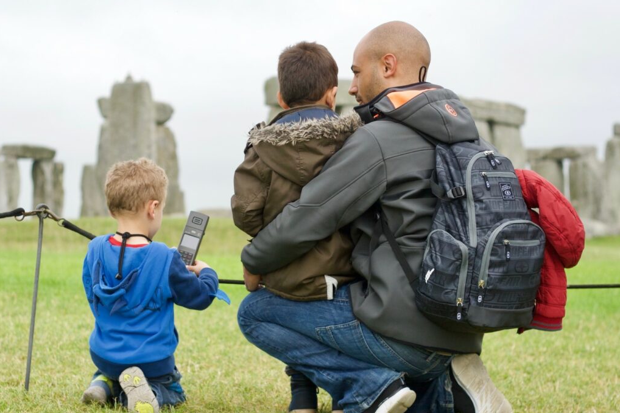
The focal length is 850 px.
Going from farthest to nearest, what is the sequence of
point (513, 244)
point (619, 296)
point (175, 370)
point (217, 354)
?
point (619, 296)
point (217, 354)
point (175, 370)
point (513, 244)

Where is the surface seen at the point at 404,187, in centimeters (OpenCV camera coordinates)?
(40, -8, 358)

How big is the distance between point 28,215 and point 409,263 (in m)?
2.06

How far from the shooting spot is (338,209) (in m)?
3.50

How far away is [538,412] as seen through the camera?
4.41m

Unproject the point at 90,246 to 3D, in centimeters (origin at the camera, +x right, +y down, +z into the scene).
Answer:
(-102, 19, 393)

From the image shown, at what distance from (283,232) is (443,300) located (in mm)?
705

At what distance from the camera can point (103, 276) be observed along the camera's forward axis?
3.87 m

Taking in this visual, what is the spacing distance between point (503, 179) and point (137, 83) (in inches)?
682

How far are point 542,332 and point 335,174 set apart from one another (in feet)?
14.8

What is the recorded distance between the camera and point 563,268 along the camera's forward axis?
3.62 metres

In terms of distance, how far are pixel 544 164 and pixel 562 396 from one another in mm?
23208

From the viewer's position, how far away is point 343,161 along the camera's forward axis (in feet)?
11.5

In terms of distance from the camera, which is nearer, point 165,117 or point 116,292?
point 116,292

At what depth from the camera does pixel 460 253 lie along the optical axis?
3314mm

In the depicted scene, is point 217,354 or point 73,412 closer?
point 73,412

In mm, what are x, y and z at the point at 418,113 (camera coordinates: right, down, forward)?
(456, -390, 3581)

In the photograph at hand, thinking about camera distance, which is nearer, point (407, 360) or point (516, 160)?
point (407, 360)

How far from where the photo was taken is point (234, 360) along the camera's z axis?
18.3 feet

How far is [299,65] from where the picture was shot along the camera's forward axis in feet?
12.3

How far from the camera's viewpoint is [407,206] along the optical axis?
3523 millimetres

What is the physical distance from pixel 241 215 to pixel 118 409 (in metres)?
1.09

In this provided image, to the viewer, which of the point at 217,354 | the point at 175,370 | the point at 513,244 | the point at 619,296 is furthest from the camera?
the point at 619,296
